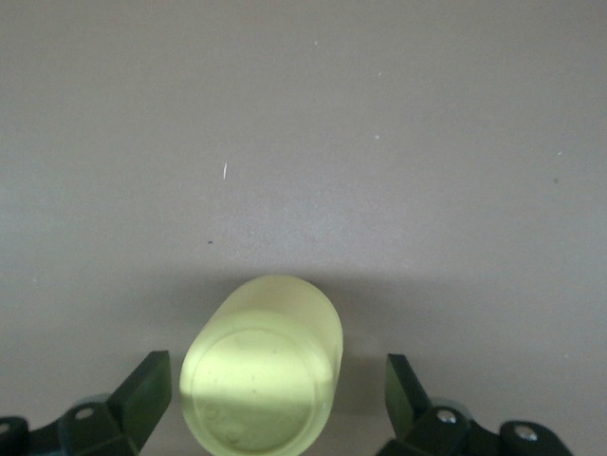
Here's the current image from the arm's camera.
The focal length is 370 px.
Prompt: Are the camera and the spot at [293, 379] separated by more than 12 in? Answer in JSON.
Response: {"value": false}

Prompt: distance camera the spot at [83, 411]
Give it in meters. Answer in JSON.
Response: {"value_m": 0.108}

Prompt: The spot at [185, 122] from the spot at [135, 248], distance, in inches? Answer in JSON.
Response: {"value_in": 3.2}

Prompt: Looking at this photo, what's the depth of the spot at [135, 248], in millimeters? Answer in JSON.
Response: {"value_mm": 215}

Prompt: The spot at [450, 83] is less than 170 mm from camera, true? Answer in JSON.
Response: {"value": false}

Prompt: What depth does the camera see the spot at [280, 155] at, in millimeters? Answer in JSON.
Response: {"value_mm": 219}

